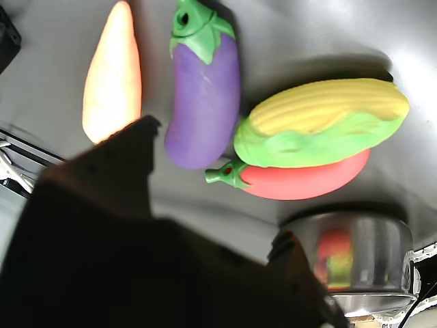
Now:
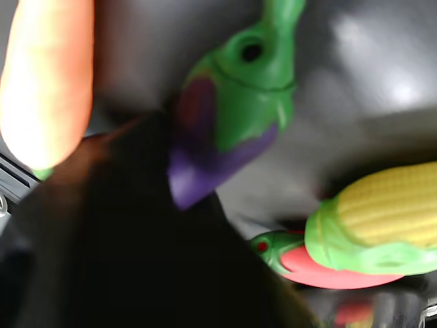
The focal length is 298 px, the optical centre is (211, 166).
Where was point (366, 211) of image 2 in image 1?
[263, 114]
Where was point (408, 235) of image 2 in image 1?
[294, 125]
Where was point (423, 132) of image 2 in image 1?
[305, 61]
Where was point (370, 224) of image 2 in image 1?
[267, 122]
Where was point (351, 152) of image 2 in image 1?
[260, 85]
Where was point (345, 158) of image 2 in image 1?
[258, 90]
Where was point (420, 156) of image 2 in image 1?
[314, 80]
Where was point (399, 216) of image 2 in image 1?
[284, 114]
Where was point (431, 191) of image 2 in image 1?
[308, 95]
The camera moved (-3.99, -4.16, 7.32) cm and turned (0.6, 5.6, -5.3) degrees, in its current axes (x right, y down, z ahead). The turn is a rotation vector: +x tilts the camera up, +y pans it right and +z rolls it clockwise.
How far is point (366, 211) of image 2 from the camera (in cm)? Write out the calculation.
In image 1: (263, 114)
Lens distortion: too large to triangulate
Estimated depth ≈ 9.3 cm
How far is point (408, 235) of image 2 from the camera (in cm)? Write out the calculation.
In image 1: (294, 125)
Lens distortion: too large to triangulate
Estimated depth ≈ 8.3 cm
